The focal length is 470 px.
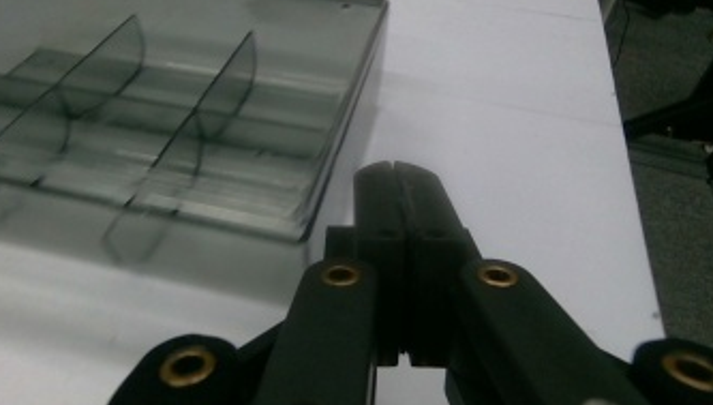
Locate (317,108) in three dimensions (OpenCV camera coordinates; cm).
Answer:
(-1.8, -4.4, 21.5)

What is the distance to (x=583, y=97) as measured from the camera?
0.235 m

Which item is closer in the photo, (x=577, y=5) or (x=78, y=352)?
(x=78, y=352)

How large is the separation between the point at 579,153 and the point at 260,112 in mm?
145

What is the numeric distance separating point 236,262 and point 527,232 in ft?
0.353

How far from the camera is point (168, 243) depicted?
134 millimetres

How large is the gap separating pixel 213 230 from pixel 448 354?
0.070 m

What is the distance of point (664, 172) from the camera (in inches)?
46.02

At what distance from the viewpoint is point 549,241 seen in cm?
17.4

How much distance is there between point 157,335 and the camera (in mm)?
143

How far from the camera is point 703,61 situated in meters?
1.653

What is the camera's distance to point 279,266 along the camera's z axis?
13.2cm

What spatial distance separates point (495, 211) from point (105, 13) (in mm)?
195

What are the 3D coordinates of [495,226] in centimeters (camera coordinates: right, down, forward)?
(5.3, 0.9, 17.8)

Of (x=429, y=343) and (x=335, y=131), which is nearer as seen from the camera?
(x=429, y=343)

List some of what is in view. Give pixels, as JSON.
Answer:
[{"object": "smoke-grey transparent plastic compartment box", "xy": [159, 93]}]

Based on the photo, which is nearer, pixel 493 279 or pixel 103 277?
pixel 493 279

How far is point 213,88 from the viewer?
0.596ft
